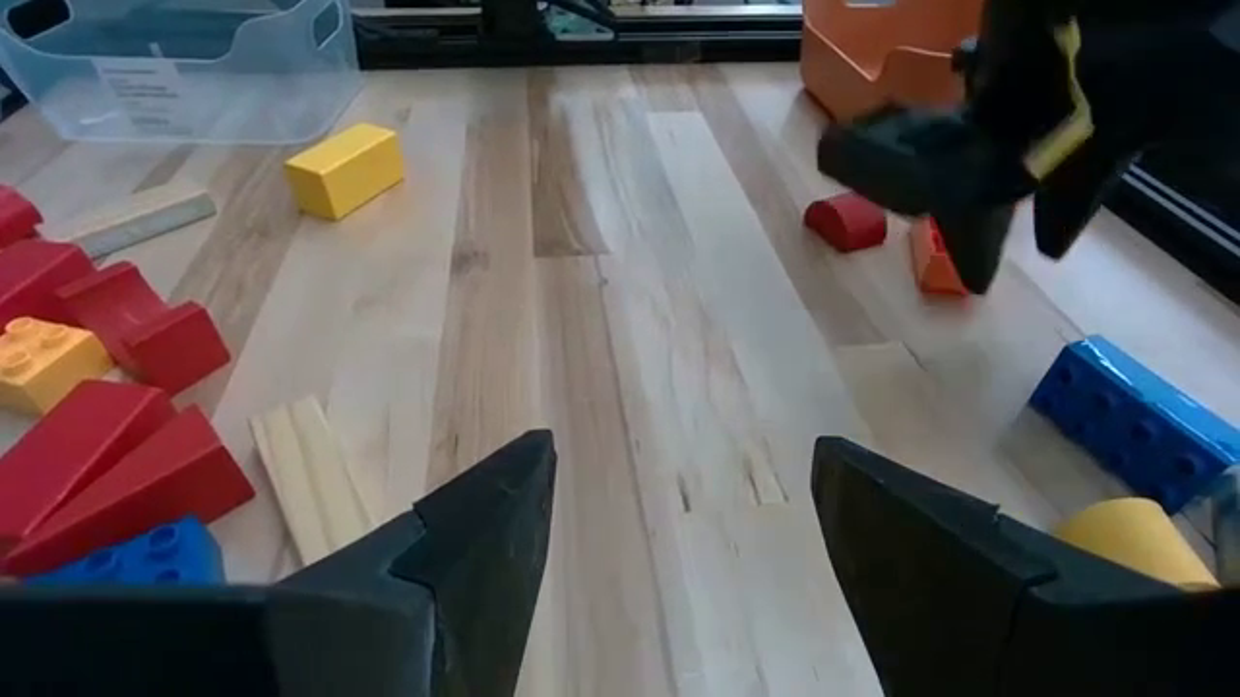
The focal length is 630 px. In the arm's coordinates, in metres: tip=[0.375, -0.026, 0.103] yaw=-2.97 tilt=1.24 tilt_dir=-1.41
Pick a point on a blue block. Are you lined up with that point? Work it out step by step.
Blue block: at (1151, 434)
Going straight down, the gripper lands: below the picture
Gap right in the picture ≈ 0.179 m
Gap up in the picture ≈ 0.082 m
Picture right, in the arm's axes = (cos(yaw), sin(yaw)) = (cos(-2.97), sin(-2.97)) = (-0.985, -0.171)
Picture up, in the arm's axes = (-sin(yaw), cos(yaw)) = (0.171, -0.985)
Move = gap right * picture right + gap up * picture up = 0.179 * (-0.985, -0.171) + 0.082 * (0.171, -0.985) = (-0.162, -0.111) m
Target = tip + move = (0.375, -0.026) + (-0.162, -0.111) = (0.213, -0.137) m
Distance to move = sqrt((-0.162)^2 + (-0.111)^2) = 0.196 m
Lined up (within 0.02 m)? 0.196 >= 0.02, so no
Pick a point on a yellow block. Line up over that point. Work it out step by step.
Yellow block: at (351, 167)
Going straight down, the gripper lands: below the picture
Gap right in the picture ≈ -0.164 m
Gap up in the picture ≈ 0.265 m
Picture right, in the arm's axes = (cos(yaw), sin(yaw)) = (cos(-2.97), sin(-2.97)) = (-0.985, -0.171)
Picture up, in the arm's axes = (-sin(yaw), cos(yaw)) = (0.171, -0.985)
Move = gap right * picture right + gap up * picture up = -0.164 * (-0.985, -0.171) + 0.265 * (0.171, -0.985) = (0.207, -0.233) m
Target = tip + move = (0.375, -0.026) + (0.207, -0.233) = (0.582, -0.259) m
Distance to move = sqrt(0.207^2 + (-0.233)^2) = 0.312 m
Lined up before the move (within 0.02 m)? 0.312 >= 0.02, so no
